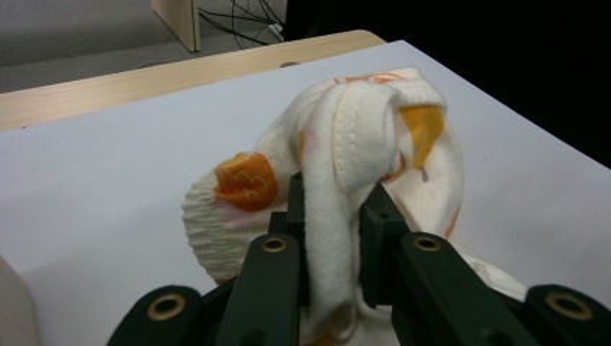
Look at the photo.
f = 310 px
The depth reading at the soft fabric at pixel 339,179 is 8.4 cm.
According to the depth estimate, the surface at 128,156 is 30.7 cm from the camera.
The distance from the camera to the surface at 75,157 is 29.5 cm.
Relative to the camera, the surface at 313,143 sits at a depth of 8.6 cm.
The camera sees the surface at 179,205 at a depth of 28.0 cm.
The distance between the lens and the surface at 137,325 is 5.3 cm.
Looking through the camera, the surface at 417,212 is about 11.6 cm away.
